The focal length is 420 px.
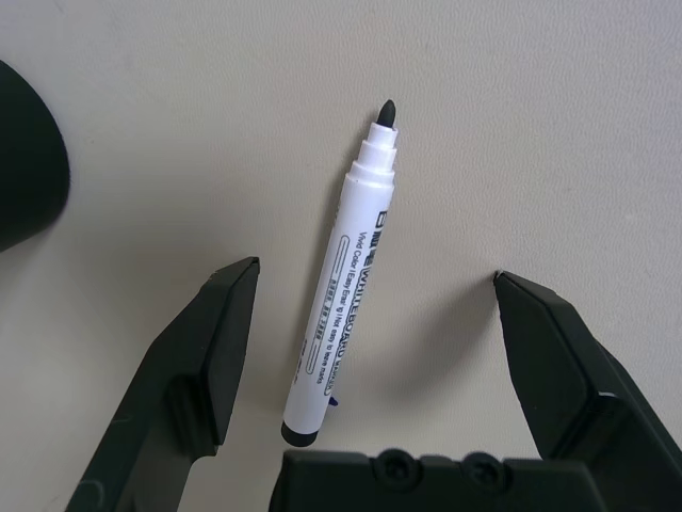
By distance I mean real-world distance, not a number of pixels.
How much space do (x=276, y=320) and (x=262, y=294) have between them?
1.1 centimetres

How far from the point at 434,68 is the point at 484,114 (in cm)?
1.8

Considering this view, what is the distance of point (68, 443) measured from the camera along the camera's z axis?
7.11 inches

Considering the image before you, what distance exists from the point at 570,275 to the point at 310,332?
0.082 meters

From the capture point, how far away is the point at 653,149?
0.111 meters

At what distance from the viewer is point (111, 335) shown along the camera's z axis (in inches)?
6.10

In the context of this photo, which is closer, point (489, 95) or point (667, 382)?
point (489, 95)

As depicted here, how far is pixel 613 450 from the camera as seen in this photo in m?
0.077

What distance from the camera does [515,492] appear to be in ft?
0.182

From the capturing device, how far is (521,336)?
0.106m

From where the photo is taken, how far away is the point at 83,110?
123 millimetres

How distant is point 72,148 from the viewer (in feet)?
0.421

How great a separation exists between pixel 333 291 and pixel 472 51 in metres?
0.074

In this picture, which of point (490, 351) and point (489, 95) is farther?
point (490, 351)

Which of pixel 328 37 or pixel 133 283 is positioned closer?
pixel 328 37

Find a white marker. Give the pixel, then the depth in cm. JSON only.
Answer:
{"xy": [344, 293], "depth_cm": 12.3}

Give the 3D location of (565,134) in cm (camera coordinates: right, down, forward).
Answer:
(6.0, -3.3, 11.1)

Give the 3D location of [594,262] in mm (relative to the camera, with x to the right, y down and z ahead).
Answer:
(76, 1, 124)
